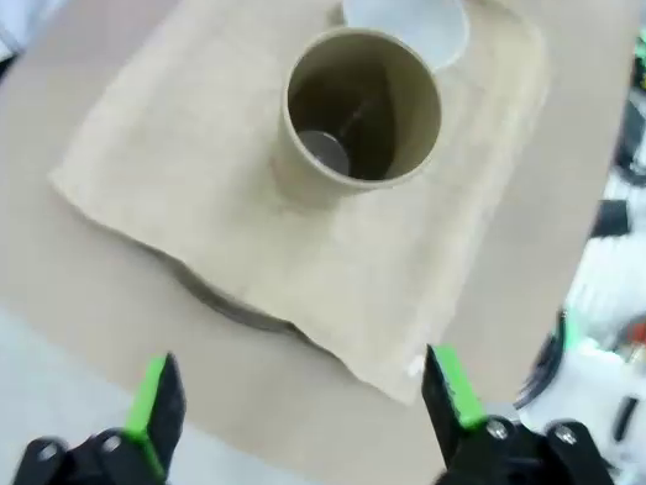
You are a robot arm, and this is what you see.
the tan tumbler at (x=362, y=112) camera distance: 31.6 centimetres
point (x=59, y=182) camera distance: 33.8 centimetres
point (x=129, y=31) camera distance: 35.6 centimetres
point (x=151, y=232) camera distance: 34.8 centimetres
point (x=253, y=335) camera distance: 37.0 centimetres
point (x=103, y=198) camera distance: 34.3 centimetres
